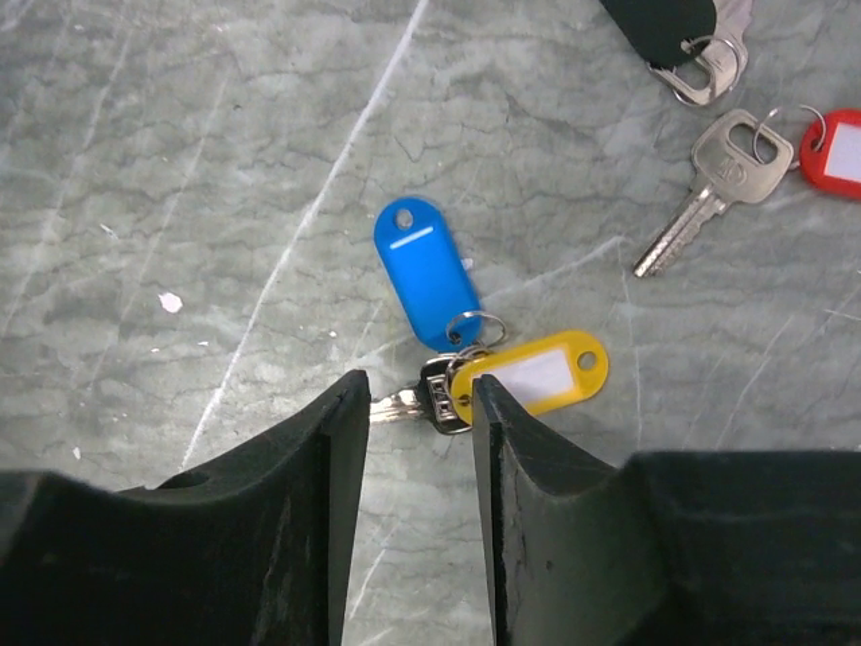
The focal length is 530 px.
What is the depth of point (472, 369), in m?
0.162
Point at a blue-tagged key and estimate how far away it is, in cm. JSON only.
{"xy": [417, 249], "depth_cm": 15.8}
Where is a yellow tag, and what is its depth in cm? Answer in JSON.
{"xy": [557, 370], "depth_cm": 16.1}
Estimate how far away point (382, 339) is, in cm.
16.9
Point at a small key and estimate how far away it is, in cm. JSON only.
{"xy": [731, 178], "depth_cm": 14.9}
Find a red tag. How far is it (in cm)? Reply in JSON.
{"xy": [832, 167], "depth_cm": 14.2}
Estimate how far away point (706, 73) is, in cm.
14.5
